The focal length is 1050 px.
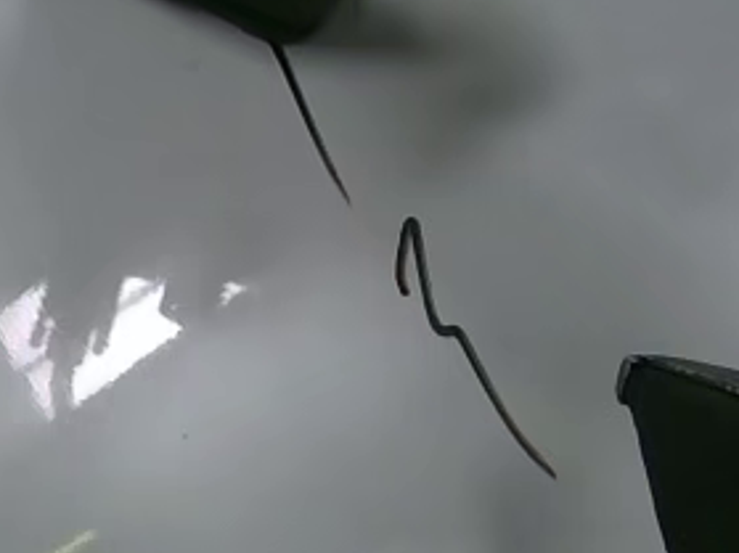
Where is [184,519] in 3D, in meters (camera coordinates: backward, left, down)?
(-0.162, 0.029, 0.039)

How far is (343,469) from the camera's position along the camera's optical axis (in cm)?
17.6

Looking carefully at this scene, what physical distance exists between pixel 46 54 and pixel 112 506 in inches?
3.15

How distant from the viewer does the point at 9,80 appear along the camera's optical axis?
0.175 meters

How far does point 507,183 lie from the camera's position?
21.1cm

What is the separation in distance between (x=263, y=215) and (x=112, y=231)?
0.028 metres

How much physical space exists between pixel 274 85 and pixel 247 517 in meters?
0.080

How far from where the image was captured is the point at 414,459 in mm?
181

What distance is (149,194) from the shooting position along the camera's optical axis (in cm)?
17.9

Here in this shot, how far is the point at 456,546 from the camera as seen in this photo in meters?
0.178

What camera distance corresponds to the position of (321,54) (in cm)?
20.2

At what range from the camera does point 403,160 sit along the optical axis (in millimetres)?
203

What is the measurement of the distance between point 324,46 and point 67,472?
95 mm

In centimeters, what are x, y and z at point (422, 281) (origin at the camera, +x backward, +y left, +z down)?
(-19.5, -0.9, 0.1)

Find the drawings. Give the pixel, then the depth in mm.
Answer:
(464, 340), 192 mm
